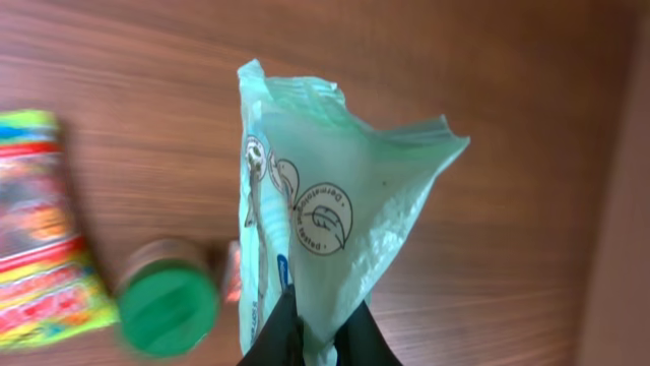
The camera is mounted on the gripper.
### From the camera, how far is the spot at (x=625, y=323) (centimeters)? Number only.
56.9

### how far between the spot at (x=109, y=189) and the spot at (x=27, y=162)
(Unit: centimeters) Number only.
5.7

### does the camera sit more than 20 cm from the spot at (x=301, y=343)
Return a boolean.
false

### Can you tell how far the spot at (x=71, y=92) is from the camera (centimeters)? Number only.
25.9

